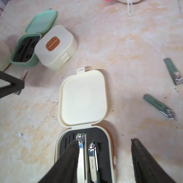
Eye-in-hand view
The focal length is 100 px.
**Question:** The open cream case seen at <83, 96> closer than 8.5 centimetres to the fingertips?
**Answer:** no

